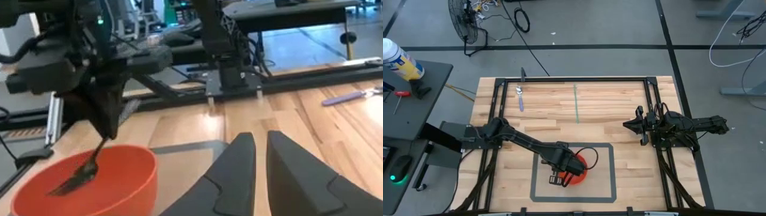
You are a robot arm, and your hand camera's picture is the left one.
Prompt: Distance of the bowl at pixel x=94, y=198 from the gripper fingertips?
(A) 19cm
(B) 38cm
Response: (B) 38cm

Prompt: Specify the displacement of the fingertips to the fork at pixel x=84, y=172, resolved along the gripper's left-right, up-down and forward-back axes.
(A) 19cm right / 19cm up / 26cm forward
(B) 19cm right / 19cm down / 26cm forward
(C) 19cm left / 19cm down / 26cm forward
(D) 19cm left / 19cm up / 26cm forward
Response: (C) 19cm left / 19cm down / 26cm forward

